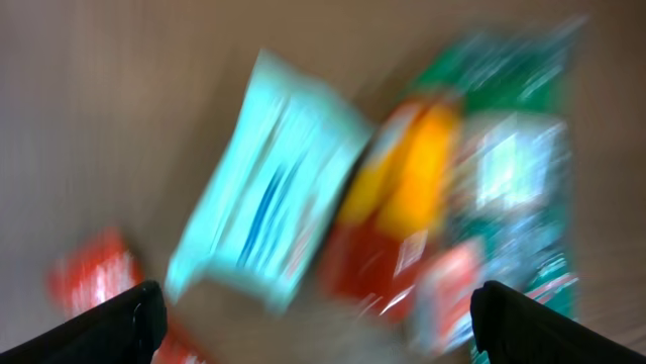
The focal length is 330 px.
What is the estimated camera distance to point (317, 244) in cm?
19.1

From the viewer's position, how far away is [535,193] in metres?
0.30

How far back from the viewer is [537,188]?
0.996 ft

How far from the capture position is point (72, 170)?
0.544 feet

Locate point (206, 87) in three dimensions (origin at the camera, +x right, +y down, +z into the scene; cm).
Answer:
(-6.9, -5.6, 19.3)

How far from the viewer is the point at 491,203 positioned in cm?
27.9

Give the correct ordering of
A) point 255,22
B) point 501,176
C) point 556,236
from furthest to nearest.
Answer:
point 556,236
point 501,176
point 255,22

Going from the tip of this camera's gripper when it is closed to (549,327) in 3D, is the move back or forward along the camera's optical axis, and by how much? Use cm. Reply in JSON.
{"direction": "back", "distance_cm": 2.8}

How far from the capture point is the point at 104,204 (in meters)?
0.17

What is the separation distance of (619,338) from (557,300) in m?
0.17

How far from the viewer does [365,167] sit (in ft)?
0.66

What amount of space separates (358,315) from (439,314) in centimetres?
5.8

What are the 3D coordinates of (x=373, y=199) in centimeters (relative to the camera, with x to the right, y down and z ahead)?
(2.9, 1.0, 19.1)

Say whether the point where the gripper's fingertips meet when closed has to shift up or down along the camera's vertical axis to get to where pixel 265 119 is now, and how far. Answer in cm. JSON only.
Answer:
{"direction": "up", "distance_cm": 6.8}

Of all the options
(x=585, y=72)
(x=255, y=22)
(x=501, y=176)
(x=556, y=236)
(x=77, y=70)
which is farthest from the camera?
(x=585, y=72)

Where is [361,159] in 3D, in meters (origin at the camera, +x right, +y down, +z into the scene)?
(0.024, -0.015, 0.209)

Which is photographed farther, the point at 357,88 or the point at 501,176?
the point at 501,176

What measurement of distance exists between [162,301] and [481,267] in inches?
10.04

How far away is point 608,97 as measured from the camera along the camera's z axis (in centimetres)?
37.6

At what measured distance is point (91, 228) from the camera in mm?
169

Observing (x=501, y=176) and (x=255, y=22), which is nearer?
(x=255, y=22)

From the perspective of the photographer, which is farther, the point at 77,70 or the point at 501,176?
the point at 501,176

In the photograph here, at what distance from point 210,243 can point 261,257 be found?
0.03 metres

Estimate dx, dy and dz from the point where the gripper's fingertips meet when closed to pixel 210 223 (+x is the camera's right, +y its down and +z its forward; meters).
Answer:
(-0.057, -0.013, 0.071)

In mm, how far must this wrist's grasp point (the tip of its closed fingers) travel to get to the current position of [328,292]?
139

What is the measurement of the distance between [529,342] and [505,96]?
261 millimetres

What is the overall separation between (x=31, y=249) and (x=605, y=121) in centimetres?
52.6
